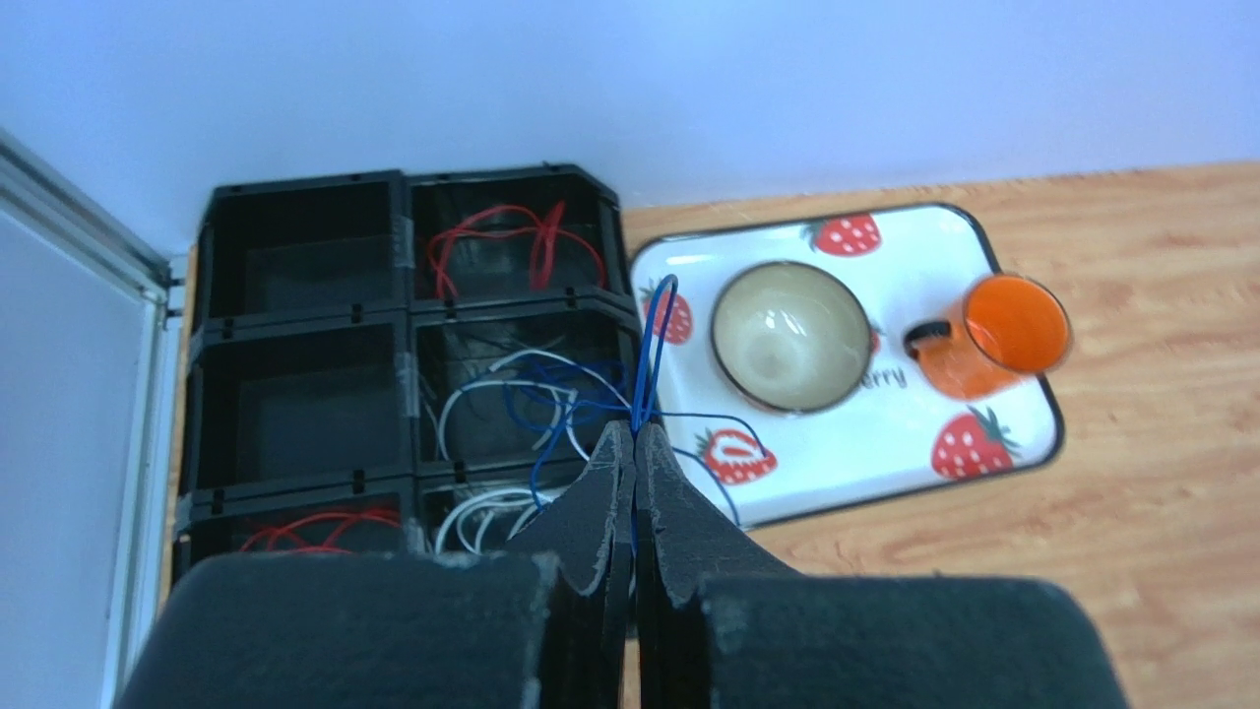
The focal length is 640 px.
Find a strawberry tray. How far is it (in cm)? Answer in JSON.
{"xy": [903, 441], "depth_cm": 54.9}
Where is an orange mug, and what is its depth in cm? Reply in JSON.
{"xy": [999, 338], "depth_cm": 53.1}
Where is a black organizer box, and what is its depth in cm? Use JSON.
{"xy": [303, 247], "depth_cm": 55.9}
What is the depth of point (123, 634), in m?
0.488
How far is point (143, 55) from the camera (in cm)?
37.5
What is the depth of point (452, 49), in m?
0.406
